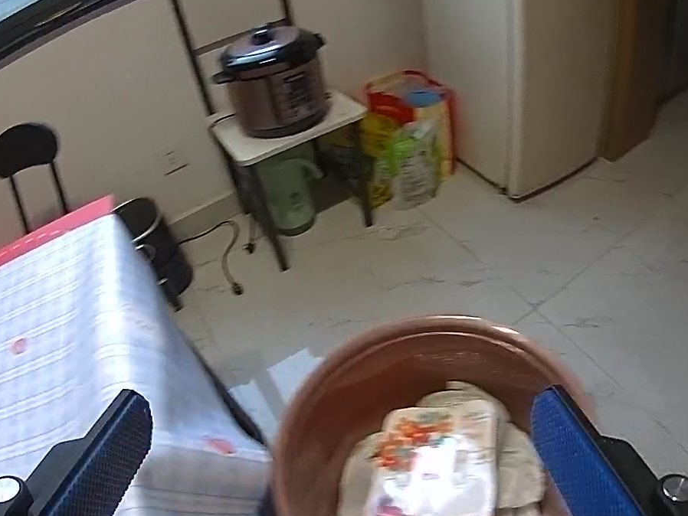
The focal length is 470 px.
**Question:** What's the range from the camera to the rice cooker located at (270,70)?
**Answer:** about 1.102 m

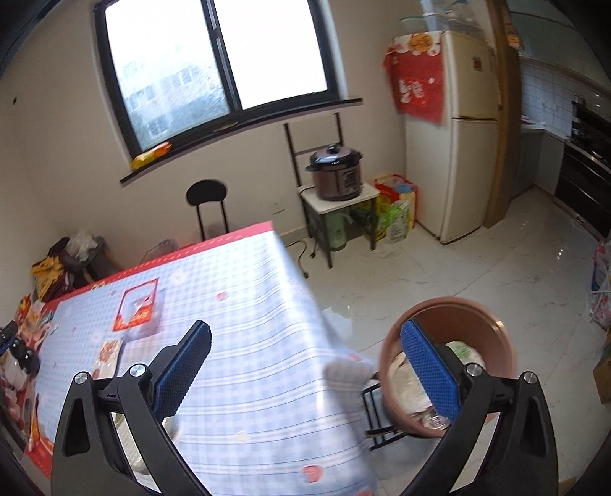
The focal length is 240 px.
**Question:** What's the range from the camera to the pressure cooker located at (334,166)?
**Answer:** about 1.106 m

